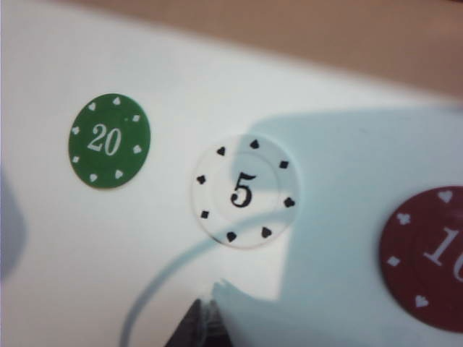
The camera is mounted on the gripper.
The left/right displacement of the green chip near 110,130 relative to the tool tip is 4.3 cm to the left.
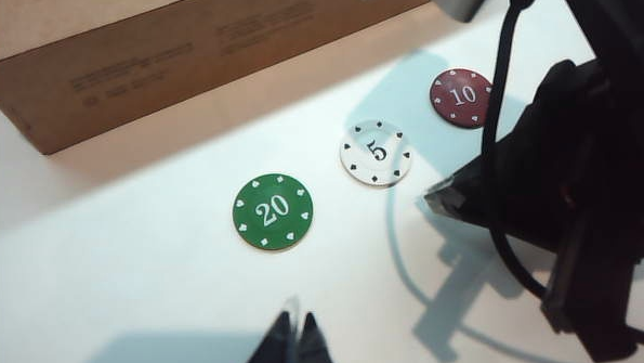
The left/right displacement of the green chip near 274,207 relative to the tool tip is 2.5 cm to the left.
